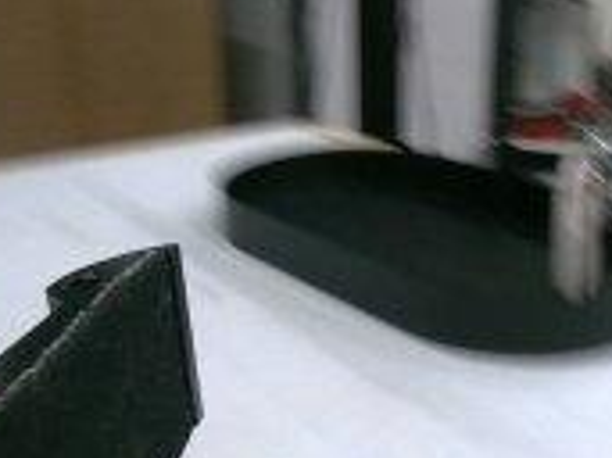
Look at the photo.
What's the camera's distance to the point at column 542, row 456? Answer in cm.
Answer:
25.6 cm.
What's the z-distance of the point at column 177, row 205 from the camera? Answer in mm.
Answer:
551 mm.
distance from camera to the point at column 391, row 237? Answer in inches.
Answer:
18.2 in.
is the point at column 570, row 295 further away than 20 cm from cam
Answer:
Yes.
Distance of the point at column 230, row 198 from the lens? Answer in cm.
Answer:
50.2 cm.
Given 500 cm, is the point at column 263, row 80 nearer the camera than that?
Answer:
Yes.
